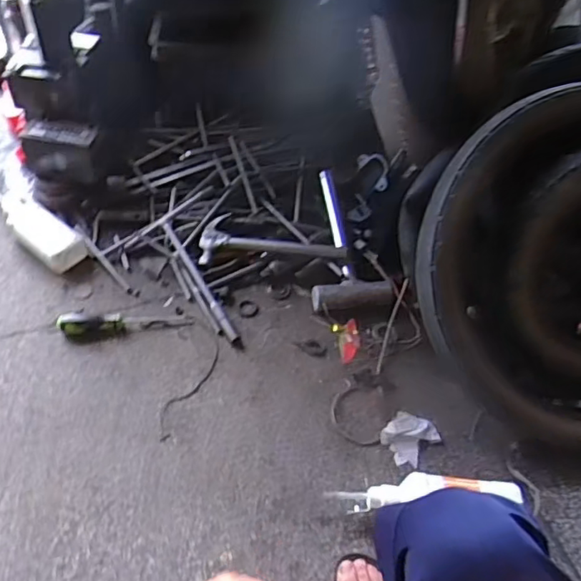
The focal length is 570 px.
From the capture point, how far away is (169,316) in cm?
105.5

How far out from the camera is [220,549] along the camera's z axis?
2.620ft

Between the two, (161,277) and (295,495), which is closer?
(295,495)

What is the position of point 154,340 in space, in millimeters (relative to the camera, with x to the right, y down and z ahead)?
(-244, 91, 1019)

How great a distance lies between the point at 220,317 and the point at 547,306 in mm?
656

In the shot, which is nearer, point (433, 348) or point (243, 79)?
point (433, 348)

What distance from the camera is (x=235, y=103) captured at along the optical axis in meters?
1.34

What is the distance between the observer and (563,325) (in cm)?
110.1

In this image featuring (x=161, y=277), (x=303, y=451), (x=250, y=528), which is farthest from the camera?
(x=161, y=277)

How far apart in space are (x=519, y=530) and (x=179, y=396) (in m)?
0.67

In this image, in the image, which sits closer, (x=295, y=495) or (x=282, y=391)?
(x=295, y=495)

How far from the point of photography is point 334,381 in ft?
3.26

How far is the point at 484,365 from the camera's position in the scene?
84.9 cm

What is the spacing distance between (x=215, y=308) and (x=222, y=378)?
0.14 metres

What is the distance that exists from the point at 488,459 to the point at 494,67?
2.223ft

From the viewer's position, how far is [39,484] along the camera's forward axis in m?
0.83

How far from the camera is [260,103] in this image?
4.405ft

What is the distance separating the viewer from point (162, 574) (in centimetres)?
76.9

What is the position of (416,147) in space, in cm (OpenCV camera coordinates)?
(25.5, -28.8, 114.4)

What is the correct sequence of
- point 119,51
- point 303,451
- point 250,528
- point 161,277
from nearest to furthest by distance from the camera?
point 250,528, point 303,451, point 161,277, point 119,51

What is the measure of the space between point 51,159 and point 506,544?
4.071 ft

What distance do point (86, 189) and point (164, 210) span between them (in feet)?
0.62

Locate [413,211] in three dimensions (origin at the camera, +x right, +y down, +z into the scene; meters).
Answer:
(0.215, -0.138, 0.991)
